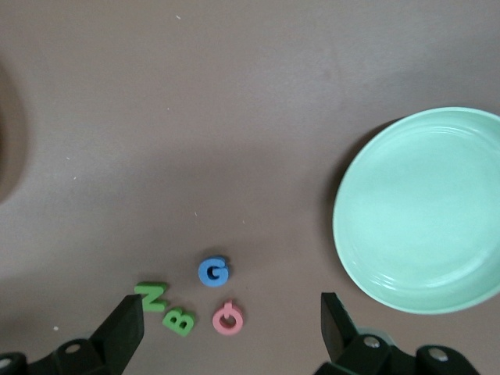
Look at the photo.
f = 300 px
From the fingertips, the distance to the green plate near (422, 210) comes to 0.231m.
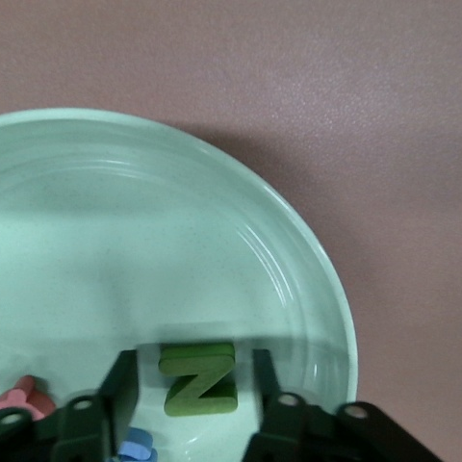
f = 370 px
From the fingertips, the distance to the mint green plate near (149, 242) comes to 0.061m.
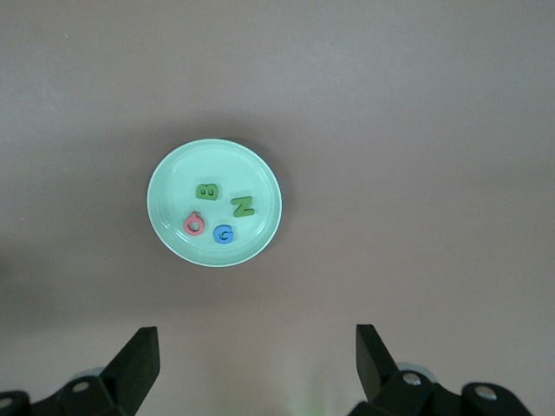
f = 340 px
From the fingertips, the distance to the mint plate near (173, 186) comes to 0.387m.
